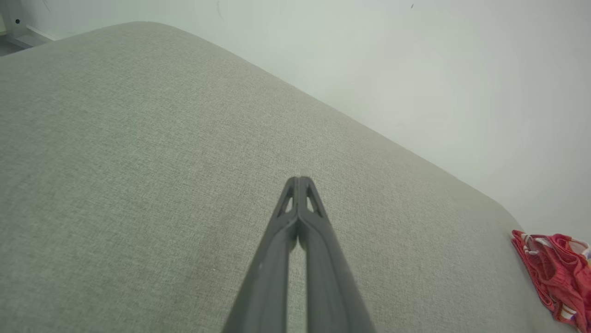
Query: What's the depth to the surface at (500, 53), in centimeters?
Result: About 52 cm
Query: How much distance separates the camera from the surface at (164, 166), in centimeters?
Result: About 19 cm
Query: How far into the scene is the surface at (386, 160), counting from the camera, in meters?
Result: About 0.38 m
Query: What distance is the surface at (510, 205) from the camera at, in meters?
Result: About 0.79 m
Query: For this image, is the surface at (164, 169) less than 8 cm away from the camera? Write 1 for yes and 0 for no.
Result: 0
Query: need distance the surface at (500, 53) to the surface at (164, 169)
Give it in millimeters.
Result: About 747 mm
